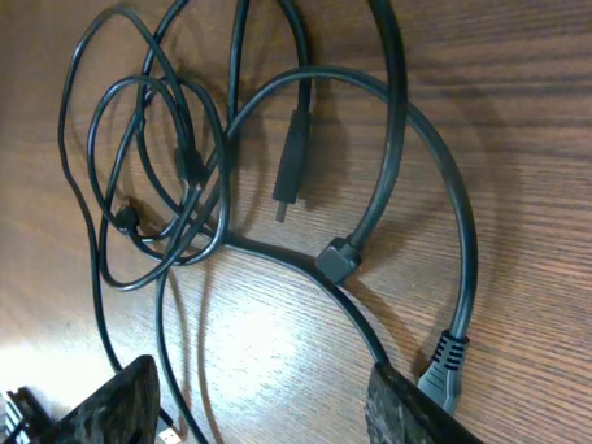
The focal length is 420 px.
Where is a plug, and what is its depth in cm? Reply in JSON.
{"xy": [296, 148], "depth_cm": 19.4}
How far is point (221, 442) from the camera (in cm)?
26.2
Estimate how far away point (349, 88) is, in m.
0.18
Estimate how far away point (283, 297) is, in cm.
21.9
